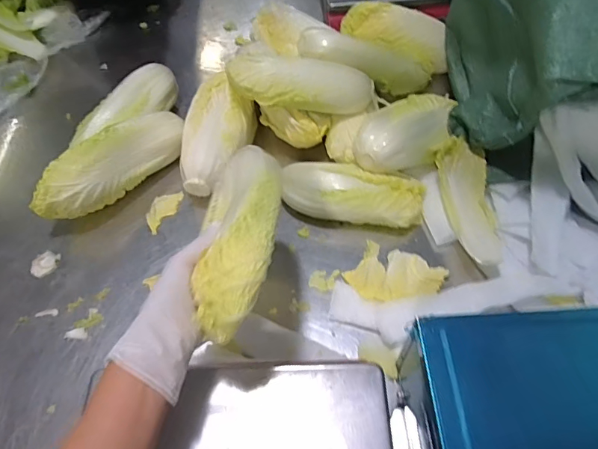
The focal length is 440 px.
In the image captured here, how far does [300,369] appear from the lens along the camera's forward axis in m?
0.444

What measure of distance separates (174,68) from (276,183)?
575 mm

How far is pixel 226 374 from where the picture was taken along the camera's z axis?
44.1cm

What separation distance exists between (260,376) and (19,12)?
38.30 inches

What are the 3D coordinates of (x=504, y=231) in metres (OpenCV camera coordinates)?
(0.288, 0.010, 0.625)

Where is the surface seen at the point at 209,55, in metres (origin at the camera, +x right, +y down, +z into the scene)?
(-0.184, -0.348, 0.907)

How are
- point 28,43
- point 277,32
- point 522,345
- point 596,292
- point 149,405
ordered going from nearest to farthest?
point 149,405 → point 522,345 → point 596,292 → point 277,32 → point 28,43

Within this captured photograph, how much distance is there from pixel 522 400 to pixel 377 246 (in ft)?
0.976

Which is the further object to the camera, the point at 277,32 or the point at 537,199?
the point at 277,32

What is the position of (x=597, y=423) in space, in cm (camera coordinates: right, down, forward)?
(23.8, 15.9, 35.6)

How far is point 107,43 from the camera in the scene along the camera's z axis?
963 mm

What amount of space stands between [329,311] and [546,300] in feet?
0.899

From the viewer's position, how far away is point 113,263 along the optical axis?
639mm

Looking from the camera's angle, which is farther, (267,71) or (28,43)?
(28,43)

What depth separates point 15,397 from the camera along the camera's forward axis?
0.535 metres

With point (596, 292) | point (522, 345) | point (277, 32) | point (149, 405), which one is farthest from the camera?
point (277, 32)

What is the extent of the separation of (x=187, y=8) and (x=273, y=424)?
0.920m

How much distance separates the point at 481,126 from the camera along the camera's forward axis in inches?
25.59

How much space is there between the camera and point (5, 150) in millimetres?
847

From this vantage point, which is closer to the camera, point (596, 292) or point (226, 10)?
point (596, 292)

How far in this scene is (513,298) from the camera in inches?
22.35

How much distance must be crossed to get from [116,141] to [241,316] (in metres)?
0.417

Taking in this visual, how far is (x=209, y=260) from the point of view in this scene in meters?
0.370
